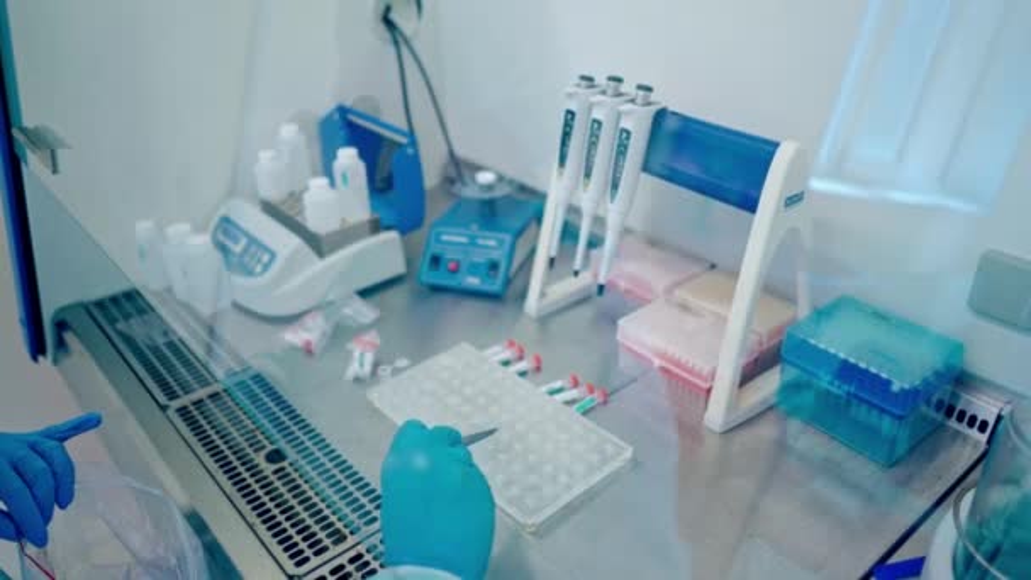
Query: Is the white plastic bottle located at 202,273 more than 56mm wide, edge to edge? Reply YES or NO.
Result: NO
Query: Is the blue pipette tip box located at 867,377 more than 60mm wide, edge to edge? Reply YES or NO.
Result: YES
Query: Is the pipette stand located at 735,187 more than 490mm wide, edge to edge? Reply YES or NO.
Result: NO
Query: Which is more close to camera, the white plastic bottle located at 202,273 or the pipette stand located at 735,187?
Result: pipette stand
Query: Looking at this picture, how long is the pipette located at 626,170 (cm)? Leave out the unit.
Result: 20.0
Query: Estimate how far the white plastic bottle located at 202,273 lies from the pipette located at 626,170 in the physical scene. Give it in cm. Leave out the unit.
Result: 45.8
